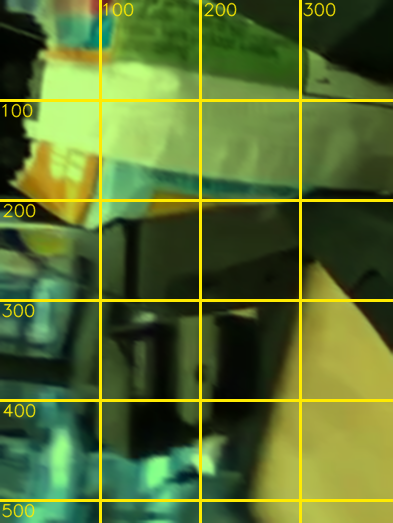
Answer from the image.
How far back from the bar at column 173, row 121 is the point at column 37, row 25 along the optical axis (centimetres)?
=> 7.6
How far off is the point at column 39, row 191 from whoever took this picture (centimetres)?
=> 9.0
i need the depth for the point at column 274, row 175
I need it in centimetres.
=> 8.4
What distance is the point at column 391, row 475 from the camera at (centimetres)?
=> 49.9
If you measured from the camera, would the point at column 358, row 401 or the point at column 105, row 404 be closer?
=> point at column 105, row 404
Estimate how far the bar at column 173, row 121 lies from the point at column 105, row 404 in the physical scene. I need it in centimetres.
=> 12.0
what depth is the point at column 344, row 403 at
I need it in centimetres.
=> 57.5
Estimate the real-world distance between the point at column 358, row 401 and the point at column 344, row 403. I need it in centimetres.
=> 2.3
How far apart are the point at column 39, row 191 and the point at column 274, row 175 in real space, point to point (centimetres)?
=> 3.5
